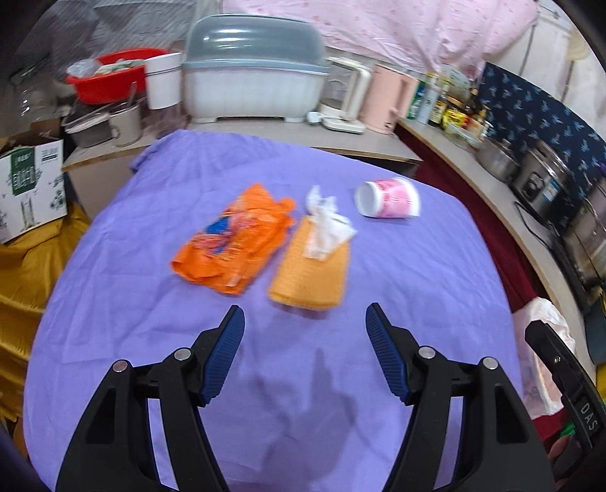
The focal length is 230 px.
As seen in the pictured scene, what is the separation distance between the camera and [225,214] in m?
0.26

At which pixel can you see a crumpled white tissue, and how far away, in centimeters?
(325,223), 27.0 centimeters

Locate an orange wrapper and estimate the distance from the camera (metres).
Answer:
(235, 242), 0.230 metres

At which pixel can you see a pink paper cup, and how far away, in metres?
(388, 197), 0.312 metres

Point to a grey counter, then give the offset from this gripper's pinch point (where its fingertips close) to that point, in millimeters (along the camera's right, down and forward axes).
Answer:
(303, 136), offset (-1, -317, 423)

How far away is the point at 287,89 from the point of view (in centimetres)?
49.9

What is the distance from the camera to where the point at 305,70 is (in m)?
0.46

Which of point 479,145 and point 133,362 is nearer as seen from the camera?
point 133,362

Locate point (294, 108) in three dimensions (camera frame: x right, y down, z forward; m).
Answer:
(-0.026, -0.377, 0.562)

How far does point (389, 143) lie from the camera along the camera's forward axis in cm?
67.0

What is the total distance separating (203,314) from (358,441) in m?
0.18

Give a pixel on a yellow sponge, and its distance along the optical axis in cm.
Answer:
[310, 273], 21.4 cm

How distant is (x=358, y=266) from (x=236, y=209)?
0.521 feet

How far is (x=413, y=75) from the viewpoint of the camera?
75.9 centimetres

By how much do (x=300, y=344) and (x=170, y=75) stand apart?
0.54 m

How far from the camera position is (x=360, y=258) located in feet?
0.93

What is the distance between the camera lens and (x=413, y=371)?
66 millimetres

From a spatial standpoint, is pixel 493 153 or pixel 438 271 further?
pixel 493 153

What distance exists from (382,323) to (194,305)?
0.17m

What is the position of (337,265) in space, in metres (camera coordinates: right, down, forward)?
(0.034, 0.020, 0.231)

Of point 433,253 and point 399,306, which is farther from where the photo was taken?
point 433,253

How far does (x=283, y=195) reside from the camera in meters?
0.33
